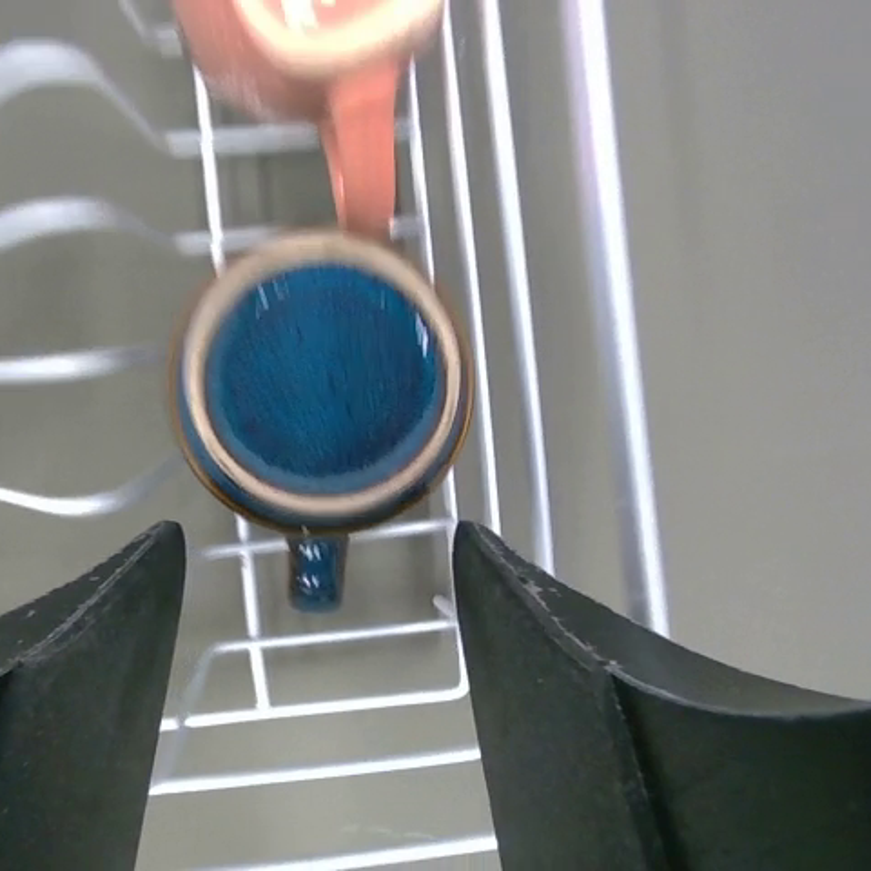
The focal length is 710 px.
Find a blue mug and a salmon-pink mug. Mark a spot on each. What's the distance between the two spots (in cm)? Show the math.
Blue mug: pixel (322, 367), depth ≈ 14.1 cm
Salmon-pink mug: pixel (322, 62), depth ≈ 15.4 cm
Offset in the image plane ≈ 6.8 cm
Depth offset = 15.4 - 14.1 = 1.3 cm
Distance = √(offset in the image plane² + depth offset²) = √(6.8² + 1.3²) = 6.9 cm
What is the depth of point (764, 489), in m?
0.241
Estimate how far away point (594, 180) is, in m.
0.241
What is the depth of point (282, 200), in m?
0.236
